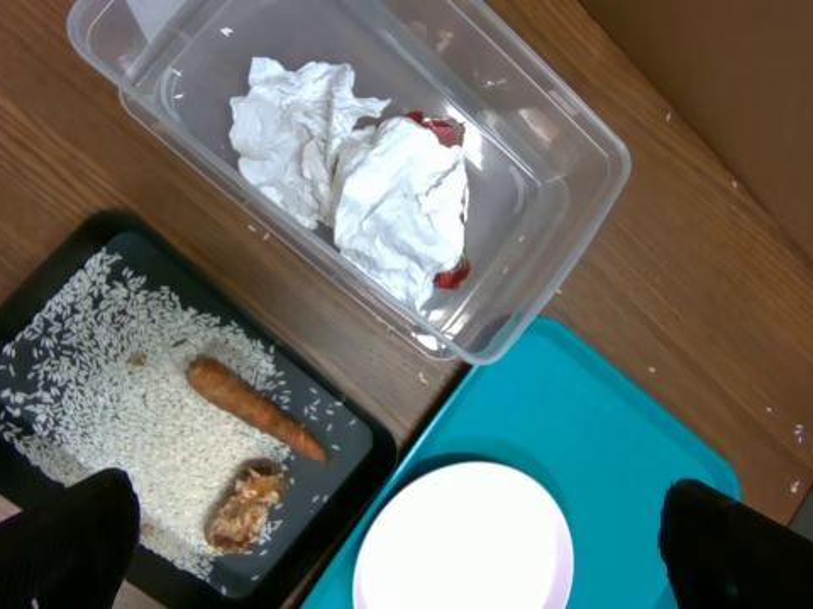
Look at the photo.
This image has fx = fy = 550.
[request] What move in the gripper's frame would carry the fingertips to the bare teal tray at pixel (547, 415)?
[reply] right 4.9 in, then down 8.7 in, then forward 12.4 in
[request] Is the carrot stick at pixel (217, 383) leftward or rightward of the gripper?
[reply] left
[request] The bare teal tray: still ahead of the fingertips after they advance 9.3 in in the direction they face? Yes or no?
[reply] yes
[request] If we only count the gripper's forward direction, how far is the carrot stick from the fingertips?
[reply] ~9.8 in
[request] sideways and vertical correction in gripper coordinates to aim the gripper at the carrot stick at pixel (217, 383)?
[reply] left 5.1 in, then down 5.7 in
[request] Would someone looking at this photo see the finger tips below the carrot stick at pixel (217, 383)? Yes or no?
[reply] yes
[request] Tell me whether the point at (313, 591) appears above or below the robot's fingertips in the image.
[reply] below
